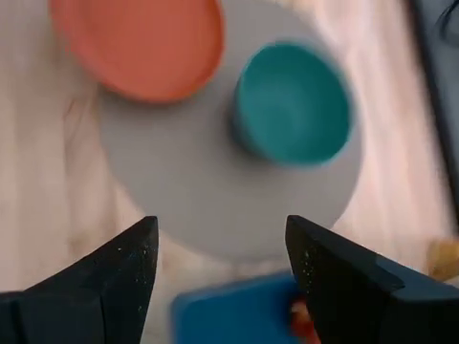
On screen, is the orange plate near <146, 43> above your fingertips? Yes.
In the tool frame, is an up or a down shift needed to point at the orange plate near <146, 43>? Go up.
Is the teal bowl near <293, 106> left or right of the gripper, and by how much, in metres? Just about 0.114 metres right.
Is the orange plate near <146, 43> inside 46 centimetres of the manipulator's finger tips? yes
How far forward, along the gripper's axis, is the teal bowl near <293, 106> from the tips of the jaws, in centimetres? Approximately 32.0 centimetres.
